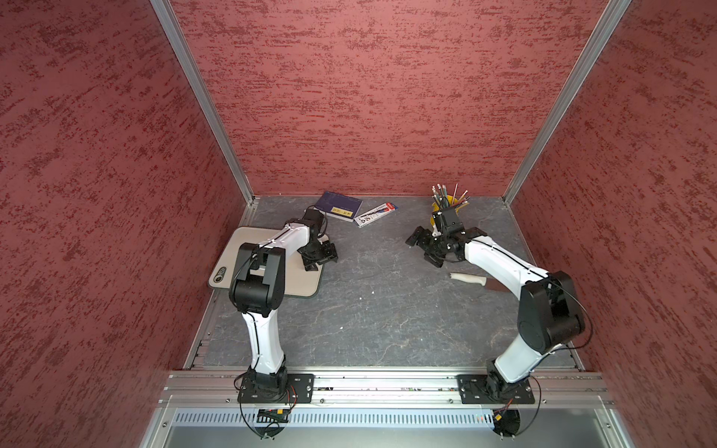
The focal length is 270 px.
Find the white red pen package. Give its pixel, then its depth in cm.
(382, 210), 116.2 cm
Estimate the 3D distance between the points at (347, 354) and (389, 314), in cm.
17.9
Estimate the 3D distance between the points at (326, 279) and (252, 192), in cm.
59.0
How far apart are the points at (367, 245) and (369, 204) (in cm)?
22.3
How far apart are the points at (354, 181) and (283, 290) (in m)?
0.712
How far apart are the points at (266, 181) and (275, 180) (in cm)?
4.4
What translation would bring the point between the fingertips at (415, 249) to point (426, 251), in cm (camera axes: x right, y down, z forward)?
1.3, -0.5, -10.2
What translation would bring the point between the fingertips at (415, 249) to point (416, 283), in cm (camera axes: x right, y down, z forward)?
1.1, 12.4, 4.6
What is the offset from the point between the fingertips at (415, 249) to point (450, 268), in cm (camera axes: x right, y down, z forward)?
14.5, 8.0, 8.7
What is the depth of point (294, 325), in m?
0.870
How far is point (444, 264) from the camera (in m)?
1.012
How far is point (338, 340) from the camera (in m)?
0.843
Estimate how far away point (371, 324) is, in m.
0.874
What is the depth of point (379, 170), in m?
1.159
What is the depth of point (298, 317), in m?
0.888
